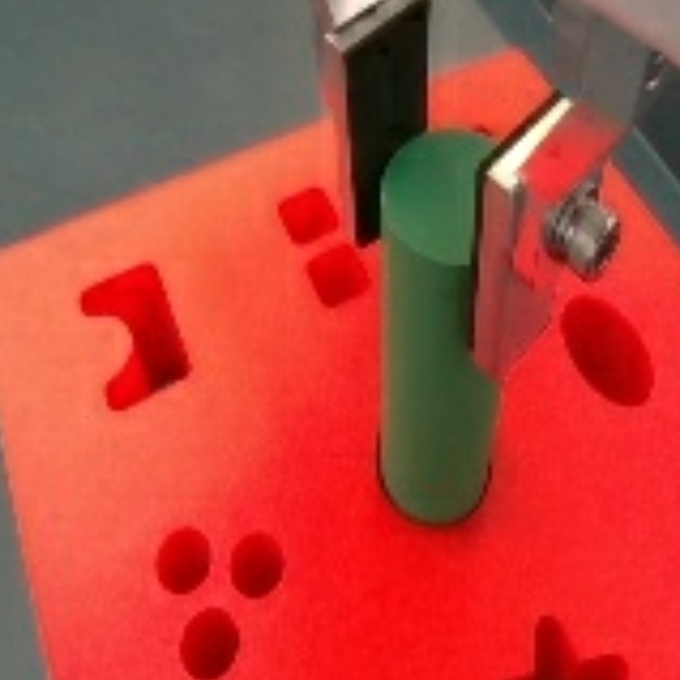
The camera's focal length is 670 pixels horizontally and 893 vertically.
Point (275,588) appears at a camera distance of 0.201 m.
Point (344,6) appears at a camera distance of 0.127 m.
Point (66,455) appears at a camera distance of 0.204 m.
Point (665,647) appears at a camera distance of 0.171 m.
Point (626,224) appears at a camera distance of 0.247 m.
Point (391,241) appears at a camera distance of 0.138 m.
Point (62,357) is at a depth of 0.222 m.
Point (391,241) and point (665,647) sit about 0.115 m from each other.
